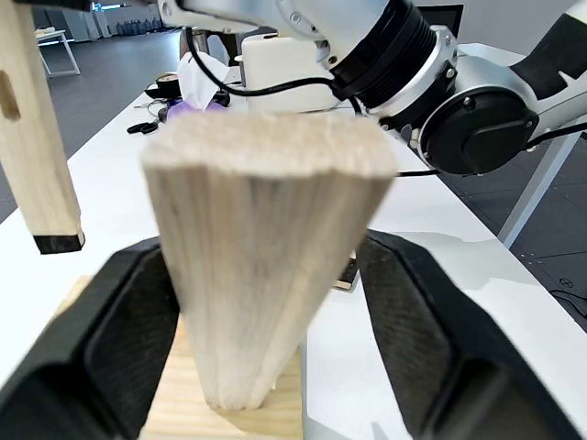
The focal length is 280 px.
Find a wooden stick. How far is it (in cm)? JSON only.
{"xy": [286, 226], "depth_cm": 5.9}
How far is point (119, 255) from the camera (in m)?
0.07
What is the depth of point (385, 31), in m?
0.17
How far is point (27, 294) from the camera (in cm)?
32.7
